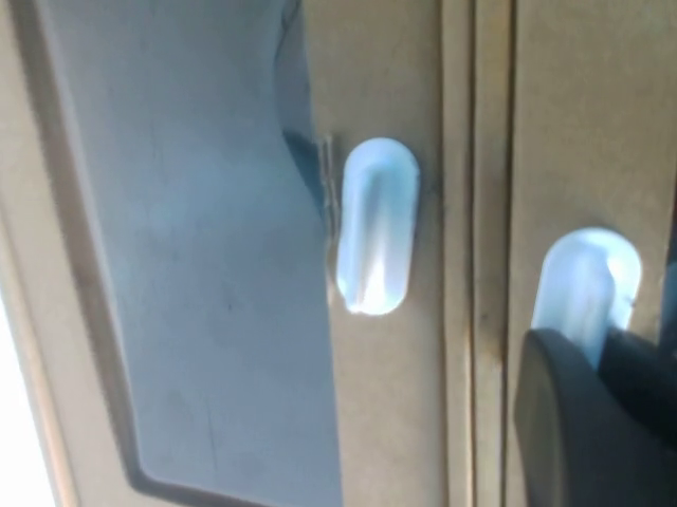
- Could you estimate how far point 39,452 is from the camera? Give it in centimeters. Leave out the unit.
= 20.7
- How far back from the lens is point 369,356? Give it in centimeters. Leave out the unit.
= 14.0
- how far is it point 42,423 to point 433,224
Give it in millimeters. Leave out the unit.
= 149
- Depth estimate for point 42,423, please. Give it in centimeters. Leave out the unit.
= 20.5
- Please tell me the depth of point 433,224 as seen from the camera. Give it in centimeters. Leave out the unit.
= 12.7
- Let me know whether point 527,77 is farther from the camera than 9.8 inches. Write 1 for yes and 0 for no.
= 0
